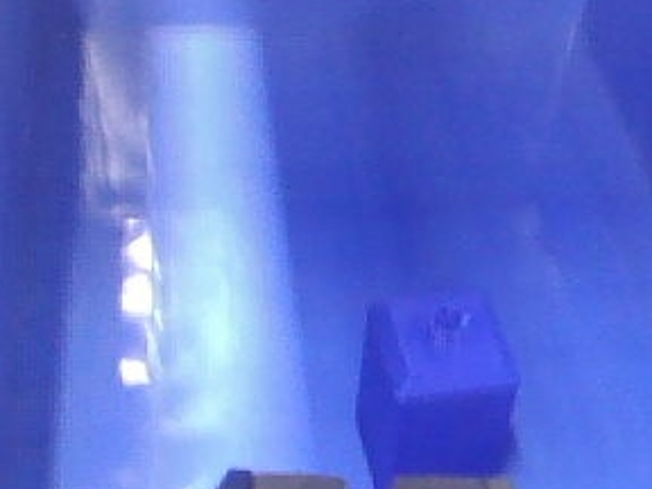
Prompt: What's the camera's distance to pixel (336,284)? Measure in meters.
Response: 0.50 meters

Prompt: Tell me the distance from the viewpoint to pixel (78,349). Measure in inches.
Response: 18 inches

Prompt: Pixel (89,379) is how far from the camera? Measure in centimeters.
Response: 45 centimeters

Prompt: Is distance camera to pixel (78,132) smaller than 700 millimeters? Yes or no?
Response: yes

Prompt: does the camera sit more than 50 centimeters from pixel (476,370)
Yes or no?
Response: no

